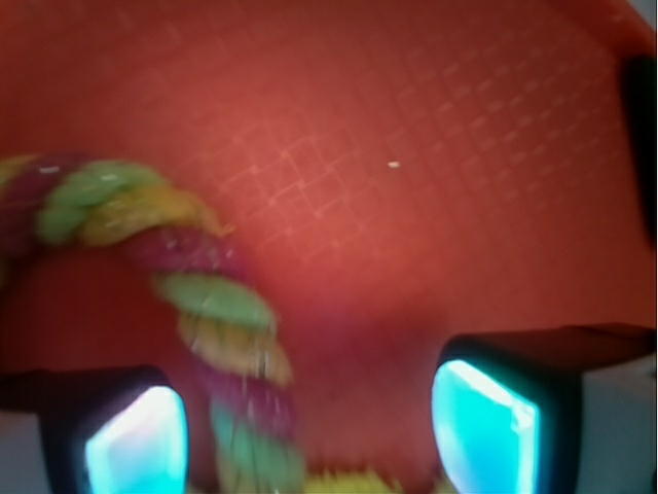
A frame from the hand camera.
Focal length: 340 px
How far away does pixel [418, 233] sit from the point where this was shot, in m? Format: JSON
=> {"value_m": 0.097}
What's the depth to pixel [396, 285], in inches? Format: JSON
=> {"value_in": 3.8}
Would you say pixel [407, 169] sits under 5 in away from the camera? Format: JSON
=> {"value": true}
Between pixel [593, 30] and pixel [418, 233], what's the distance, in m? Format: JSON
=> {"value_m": 0.102}
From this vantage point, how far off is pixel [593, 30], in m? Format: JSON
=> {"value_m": 0.106}
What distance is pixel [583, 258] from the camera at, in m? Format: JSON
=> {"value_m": 0.113}
